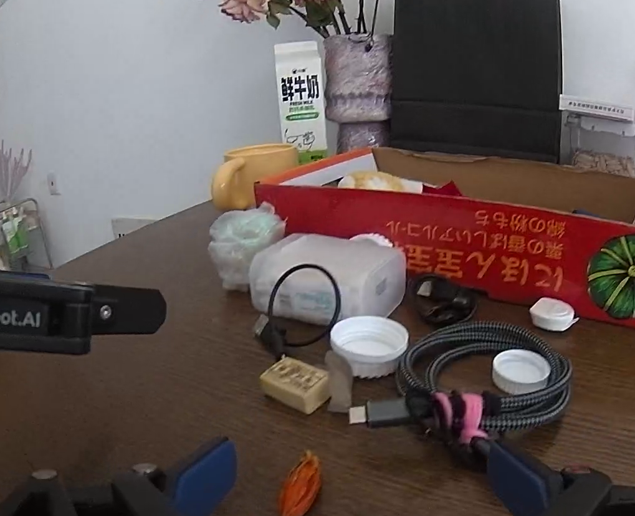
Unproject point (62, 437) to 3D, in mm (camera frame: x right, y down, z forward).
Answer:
(-137, 87, 204)

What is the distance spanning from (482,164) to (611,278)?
263mm

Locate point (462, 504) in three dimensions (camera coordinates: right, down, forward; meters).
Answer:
(0.054, 0.091, 0.150)

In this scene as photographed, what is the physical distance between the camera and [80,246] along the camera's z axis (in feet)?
5.075

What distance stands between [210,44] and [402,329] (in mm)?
945

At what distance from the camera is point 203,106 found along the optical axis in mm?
1033

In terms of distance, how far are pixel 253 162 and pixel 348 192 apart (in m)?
0.248

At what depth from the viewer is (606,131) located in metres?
0.521

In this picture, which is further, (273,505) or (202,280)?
(202,280)

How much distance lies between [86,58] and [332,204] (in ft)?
4.246

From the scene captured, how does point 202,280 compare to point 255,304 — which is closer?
point 255,304

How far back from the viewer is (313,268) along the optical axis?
0.266 m

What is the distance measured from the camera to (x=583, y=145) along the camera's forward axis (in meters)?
0.556

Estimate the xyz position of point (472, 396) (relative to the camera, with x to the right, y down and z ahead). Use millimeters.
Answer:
(63, 56, 177)

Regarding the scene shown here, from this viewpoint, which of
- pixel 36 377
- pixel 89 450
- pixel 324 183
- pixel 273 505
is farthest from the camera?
pixel 324 183

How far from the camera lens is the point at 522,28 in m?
0.547

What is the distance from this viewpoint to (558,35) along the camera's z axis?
0.517 metres

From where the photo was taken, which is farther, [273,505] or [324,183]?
[324,183]

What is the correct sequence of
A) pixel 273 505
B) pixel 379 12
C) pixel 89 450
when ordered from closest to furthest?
pixel 273 505 < pixel 89 450 < pixel 379 12

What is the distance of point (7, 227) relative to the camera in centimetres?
145.8

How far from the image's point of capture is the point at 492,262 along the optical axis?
293 mm

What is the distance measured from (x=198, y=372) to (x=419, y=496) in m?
0.146

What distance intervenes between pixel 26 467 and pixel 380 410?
17.9 cm
